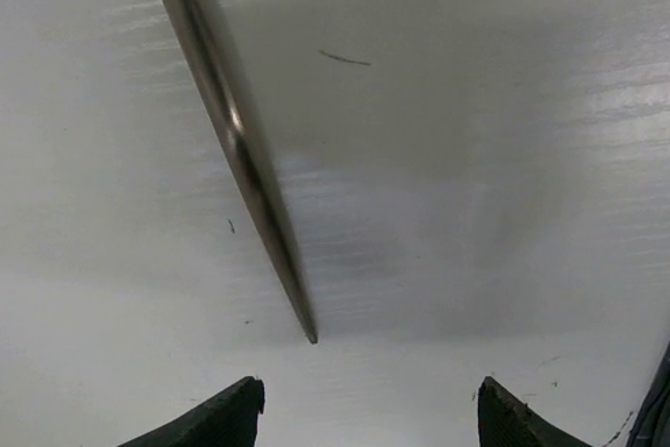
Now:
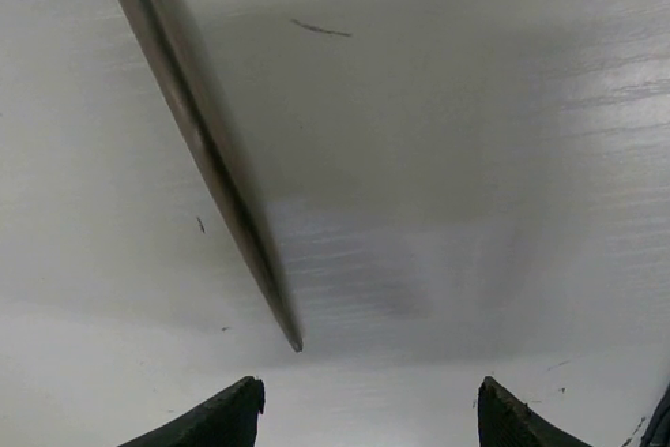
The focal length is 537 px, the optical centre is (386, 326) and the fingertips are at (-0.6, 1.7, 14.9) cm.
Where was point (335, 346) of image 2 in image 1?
[346, 338]
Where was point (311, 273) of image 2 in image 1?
[328, 271]
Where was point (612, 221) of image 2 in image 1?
[598, 224]
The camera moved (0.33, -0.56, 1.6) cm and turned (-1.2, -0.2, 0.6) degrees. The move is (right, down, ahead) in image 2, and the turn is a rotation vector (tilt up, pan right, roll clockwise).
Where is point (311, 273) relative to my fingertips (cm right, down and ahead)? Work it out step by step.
Same point in image 1: (328, 271)
Lens distortion: small
Without the rotation = (328, 271) rotated by (1.2, 0.2, -0.6) degrees = (329, 260)
Shift in x = 329 - 311 = 18 px
Pixels from centre = 329 - 386 = -57 px
Depth = (focal length * move right - pixels from centre * move ahead) / shift = (537 * 0.33 - (-57) * 1.6) / 18 = (177.21 - (-91.2)) / 18 = 268.41 / 18 = 14.9 cm
Right of the camera = (x - centre x) * depth / focal length = (311 - 386) * 14.9 / 537 = -2.1 cm
Down from the camera = (y - centre y) * depth / focal length = (273 - 326) * 14.9 / 537 = -1.5 cm
Offset = (right, down, depth) - fingertips = (-2.1, -1.5, 14.9) - (-0.6, 1.7, 14.9) = (-1.5, -3.2, 0.0) cm
Between the fingers? no
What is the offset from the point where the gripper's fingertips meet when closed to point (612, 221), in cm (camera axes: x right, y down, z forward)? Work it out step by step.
Same point in image 1: (598, 224)
Lens distortion: small
Without the rotation = (598, 224) rotated by (1.2, 0.2, -0.6) degrees = (600, 210)
Shift in x = 600 - 612 = -12 px
Pixels from centre = 600 - 386 = 214 px
Depth = (focal length * move right - pixels from centre * move ahead) / shift = (537 * 0.33 - 214 * 1.6) / (-12) = (177.21 - 342.4) / (-12) = -165.19 / (-12) = 13.8 cm
Right of the camera = (x - centre x) * depth / focal length = (612 - 386) * 13.8 / 537 = 5.8 cm
Down from the camera = (y - centre y) * depth / focal length = (221 - 326) * 13.8 / 537 = -2.7 cm
Offset = (right, down, depth) - fingertips = (5.8, -2.7, 13.8) - (-0.6, 1.7, 14.9) = (6.4, -4.4, -1.1) cm
Between the fingers? no
